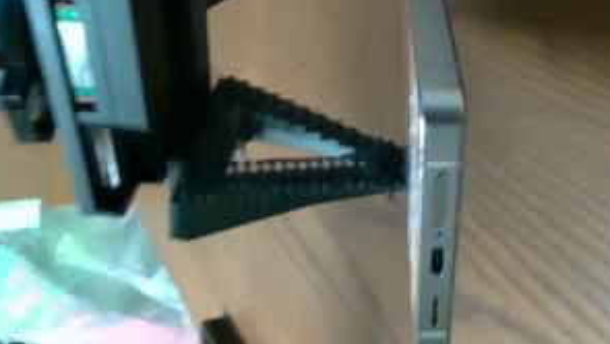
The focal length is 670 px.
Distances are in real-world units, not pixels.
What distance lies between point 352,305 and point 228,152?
0.609ft

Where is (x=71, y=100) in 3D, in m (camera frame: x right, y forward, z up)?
(-0.062, 0.180, 0.019)

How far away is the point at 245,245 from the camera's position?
0.52 metres

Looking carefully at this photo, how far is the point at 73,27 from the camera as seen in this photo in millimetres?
164

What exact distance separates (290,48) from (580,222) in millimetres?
241

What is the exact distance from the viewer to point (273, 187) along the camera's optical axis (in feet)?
0.70

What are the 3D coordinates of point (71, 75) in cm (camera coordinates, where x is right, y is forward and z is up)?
(-6.0, 17.5, 2.5)

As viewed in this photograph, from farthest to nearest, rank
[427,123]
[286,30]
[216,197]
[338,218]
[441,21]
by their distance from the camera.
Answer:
1. [286,30]
2. [338,218]
3. [216,197]
4. [441,21]
5. [427,123]

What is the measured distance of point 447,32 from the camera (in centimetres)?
13.3

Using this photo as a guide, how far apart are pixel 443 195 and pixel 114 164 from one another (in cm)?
11.4

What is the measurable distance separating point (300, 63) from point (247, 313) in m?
0.21

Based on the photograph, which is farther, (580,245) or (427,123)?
(580,245)

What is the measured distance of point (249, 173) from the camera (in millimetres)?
215

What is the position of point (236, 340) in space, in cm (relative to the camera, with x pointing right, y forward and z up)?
(-5.4, 55.3, -13.5)

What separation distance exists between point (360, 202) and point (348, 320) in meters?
0.07

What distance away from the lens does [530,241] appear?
0.26 meters

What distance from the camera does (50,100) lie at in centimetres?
18.1

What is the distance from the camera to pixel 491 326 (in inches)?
11.04

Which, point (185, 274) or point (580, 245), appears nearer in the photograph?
point (580, 245)

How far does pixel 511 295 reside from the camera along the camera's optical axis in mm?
267

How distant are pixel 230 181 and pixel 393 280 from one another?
155 mm

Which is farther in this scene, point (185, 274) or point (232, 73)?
point (185, 274)

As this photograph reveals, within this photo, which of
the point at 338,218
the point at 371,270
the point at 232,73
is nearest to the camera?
the point at 371,270
